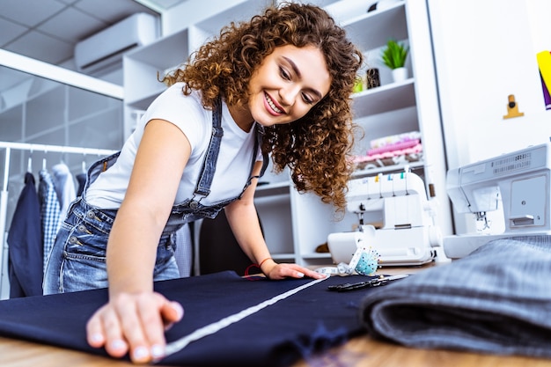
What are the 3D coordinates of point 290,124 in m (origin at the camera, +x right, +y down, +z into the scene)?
(0.05, -0.19, 1.38)

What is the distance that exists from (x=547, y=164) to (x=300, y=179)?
75 cm

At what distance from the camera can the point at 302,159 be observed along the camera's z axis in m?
1.39

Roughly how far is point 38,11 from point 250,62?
3114 millimetres

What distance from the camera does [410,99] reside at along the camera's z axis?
246 cm

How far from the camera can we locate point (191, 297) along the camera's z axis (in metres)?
0.87

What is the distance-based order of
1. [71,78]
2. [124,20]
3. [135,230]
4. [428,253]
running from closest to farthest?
[135,230] < [428,253] < [71,78] < [124,20]

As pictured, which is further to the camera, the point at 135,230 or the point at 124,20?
the point at 124,20

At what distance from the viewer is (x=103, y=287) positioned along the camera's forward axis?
45.7 inches

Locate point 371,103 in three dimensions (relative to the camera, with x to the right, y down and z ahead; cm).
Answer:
(56, -47, 250)

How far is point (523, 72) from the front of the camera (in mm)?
2250

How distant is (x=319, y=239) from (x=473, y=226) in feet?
2.98

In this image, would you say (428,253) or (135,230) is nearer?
(135,230)

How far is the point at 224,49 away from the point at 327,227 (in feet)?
5.87

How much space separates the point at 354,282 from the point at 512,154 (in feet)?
2.45

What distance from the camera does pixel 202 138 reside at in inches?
39.9

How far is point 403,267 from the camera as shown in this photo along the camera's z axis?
1594mm

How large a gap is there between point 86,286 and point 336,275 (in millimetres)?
709

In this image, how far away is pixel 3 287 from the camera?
2.46m

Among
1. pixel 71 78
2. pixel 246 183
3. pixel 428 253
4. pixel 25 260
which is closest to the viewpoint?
pixel 246 183

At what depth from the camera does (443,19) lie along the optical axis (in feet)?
8.04

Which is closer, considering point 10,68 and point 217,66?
point 217,66

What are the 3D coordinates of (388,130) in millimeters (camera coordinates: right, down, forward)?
(713, -333, 2670)
